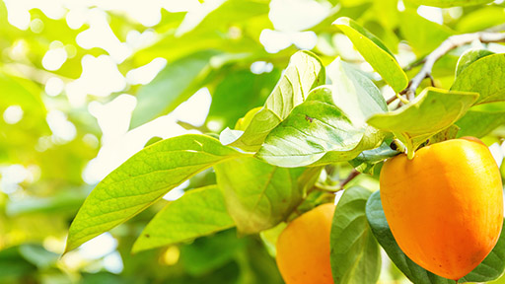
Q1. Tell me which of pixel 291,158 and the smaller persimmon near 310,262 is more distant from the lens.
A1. smaller persimmon near 310,262

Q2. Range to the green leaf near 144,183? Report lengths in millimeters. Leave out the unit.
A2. 432

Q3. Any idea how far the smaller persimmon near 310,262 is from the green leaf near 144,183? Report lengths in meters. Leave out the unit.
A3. 0.121

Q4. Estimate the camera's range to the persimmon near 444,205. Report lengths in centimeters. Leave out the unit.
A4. 41.6

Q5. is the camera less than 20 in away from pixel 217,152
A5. yes

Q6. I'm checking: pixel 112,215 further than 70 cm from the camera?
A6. no

